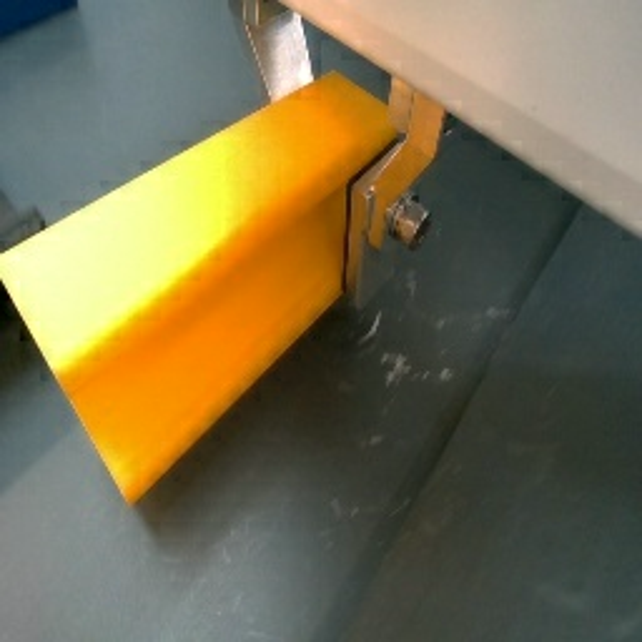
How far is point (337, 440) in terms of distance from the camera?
129 mm

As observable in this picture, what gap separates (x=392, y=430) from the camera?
0.13 m

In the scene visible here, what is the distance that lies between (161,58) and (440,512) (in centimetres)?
23.9

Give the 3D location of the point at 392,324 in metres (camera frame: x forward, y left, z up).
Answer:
(0.152, -0.031, -0.001)

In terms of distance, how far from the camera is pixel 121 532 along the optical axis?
111mm

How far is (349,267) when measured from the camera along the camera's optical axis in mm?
133

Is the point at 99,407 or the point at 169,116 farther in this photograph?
the point at 169,116

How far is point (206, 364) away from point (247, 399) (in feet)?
0.09

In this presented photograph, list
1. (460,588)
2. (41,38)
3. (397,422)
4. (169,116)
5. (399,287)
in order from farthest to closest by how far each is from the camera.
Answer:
(41,38), (169,116), (399,287), (397,422), (460,588)

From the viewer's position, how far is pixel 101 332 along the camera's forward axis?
0.08 m

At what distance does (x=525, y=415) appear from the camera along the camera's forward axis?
110mm

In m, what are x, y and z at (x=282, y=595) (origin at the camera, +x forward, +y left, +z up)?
(0.107, 0.009, -0.057)

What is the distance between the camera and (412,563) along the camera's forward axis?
0.10m

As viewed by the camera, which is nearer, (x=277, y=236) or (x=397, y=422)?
(x=277, y=236)

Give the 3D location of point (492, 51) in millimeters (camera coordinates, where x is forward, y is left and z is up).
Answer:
(64, -29, 33)

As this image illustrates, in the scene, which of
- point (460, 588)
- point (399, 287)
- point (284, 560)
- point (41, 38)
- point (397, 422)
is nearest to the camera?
point (460, 588)

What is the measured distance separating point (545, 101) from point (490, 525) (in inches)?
2.77

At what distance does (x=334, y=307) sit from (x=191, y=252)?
0.07m

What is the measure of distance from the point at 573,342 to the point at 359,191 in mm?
75

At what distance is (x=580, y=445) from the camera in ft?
0.31

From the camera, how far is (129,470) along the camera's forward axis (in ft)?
0.34

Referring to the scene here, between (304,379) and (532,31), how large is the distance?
0.329 feet

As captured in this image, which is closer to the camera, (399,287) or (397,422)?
(397,422)
